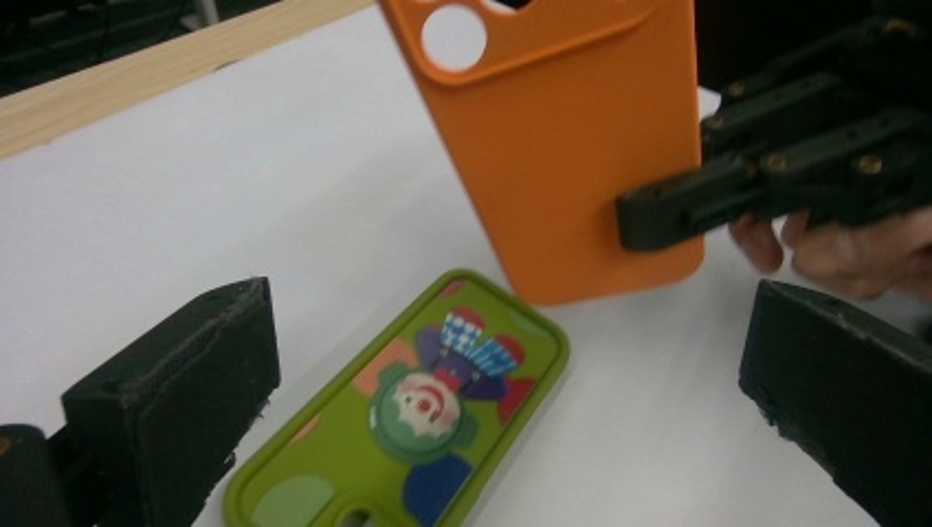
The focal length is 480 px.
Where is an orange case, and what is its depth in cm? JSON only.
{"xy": [568, 115], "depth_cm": 13.5}
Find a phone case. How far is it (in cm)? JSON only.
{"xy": [383, 457], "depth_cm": 18.5}
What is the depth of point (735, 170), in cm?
14.1
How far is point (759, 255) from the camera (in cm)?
20.1
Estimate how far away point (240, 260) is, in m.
0.25
